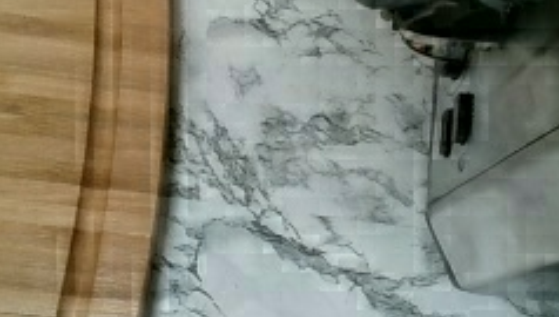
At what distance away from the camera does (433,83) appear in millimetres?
277

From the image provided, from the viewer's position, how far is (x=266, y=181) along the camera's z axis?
27.2 centimetres

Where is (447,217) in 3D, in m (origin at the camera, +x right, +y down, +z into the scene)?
(0.053, 0.019, 0.228)

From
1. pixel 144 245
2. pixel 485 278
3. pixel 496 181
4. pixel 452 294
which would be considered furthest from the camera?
pixel 452 294

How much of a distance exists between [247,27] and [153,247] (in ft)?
0.31

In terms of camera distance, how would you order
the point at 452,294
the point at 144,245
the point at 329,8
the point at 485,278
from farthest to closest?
1. the point at 329,8
2. the point at 452,294
3. the point at 144,245
4. the point at 485,278

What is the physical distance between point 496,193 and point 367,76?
0.11 m

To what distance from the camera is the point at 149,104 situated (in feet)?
0.84

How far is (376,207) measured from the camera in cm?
27.2

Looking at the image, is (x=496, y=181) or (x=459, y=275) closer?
(x=496, y=181)

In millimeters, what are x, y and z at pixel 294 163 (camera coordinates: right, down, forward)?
(6, 2, 274)

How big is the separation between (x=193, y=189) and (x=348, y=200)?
5.8 centimetres

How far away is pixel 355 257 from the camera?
0.27 metres

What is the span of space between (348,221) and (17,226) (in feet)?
0.38

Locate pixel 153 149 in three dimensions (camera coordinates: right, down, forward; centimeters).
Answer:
(-4.4, -0.3, 25.4)

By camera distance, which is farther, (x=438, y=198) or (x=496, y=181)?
(x=438, y=198)

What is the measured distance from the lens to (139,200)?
249 millimetres

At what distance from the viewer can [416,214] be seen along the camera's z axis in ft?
0.90

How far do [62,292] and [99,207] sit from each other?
0.03 m

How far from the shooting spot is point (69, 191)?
0.25 meters

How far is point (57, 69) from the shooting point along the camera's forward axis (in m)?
0.26

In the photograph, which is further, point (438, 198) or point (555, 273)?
point (438, 198)

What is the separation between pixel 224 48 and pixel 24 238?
0.10 meters
